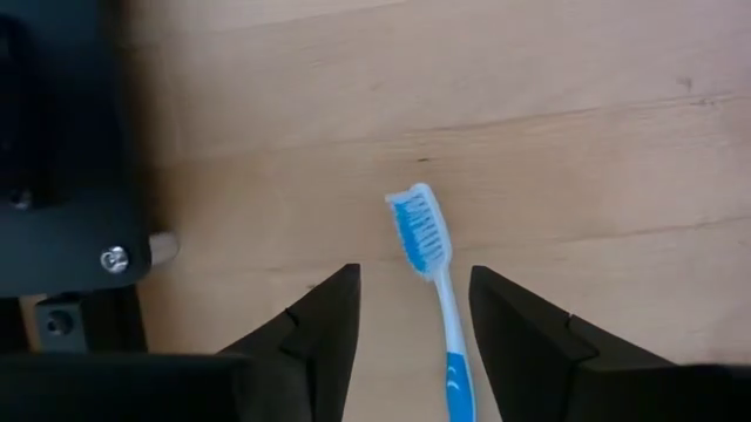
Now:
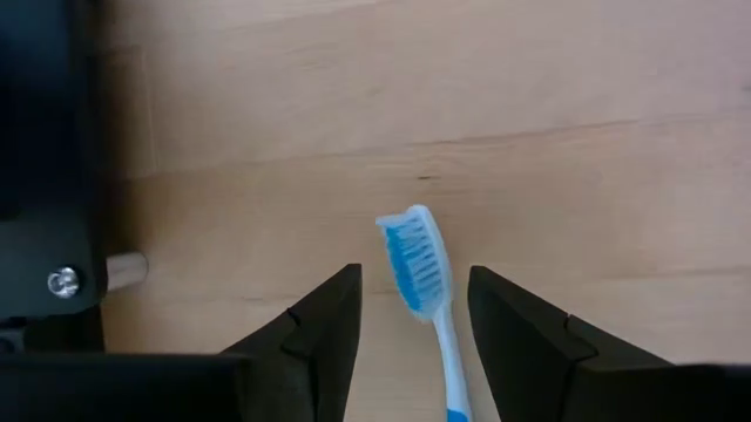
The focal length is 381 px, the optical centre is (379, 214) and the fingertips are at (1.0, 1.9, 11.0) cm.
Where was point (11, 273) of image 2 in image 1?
[63, 253]
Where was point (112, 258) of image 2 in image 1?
[152, 237]
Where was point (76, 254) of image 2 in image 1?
[122, 235]
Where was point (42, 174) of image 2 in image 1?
[86, 164]
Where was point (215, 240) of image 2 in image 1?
[239, 219]
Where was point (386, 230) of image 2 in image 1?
[395, 205]
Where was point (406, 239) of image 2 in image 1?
[412, 212]
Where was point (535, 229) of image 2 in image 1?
[520, 200]
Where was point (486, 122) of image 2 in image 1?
[475, 111]
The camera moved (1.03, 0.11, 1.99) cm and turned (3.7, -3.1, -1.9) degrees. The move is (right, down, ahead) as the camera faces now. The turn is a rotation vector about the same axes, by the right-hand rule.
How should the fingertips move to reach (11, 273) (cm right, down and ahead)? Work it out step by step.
Same point in image 1: (63, 253)
Lens distortion: small
Without the rotation = (63, 253) rotated by (-3.7, 3.1, 1.9) degrees = (93, 266)
Parallax in x = 93 − 11 = 82 px
Pixels from centre = 93 − 379 = -286 px
Depth = (focal length × move right − pixels from centre × move ahead) ÷ parallax = (381 × 1.03 − (-286) × 1.99) ÷ 82 = (392.43 − (-569.14)) ÷ 82 = 961.57 ÷ 82 = 11.7 cm
Right of the camera ≈ -11.5 cm
Down from the camera ≈ 1.8 cm
Offset = (right, down, depth) − fingertips = (-11.5, 1.8, 11.7) − (1.0, 1.9, 11.0) = (-12.5, -0.1, 0.7) cm
Would the fingertips close on that exact spot? no
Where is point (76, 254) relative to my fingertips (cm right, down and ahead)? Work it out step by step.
Same point in image 1: (122, 235)
Lens distortion: small
Without the rotation = (122, 235) rotated by (-3.7, 3.1, 1.9) degrees = (149, 251)
Parallax in x = 149 − 76 = 73 px
Pixels from centre = 149 − 379 = -230 px
Depth = (focal length × move right − pixels from centre × move ahead) ÷ parallax = (381 × 1.03 − (-230) × 1.99) ÷ 73 = (392.43 − (-457.7)) ÷ 73 = 850.13 ÷ 73 = 11.6 cm
Right of the camera = (x − centre x) × depth ÷ focal length = (76 − 379) × 11.6 ÷ 381 = -9.2 cm
Down from the camera = (y − centre y) × depth ÷ focal length = (254 − 214) × 11.6 ÷ 381 = 1.2 cm
Offset = (right, down, depth) − fingertips = (-9.2, 1.2, 11.6) − (1.0, 1.9, 11.0) = (-10.2, -0.7, 0.6) cm
Would the fingertips close on that exact spot? no
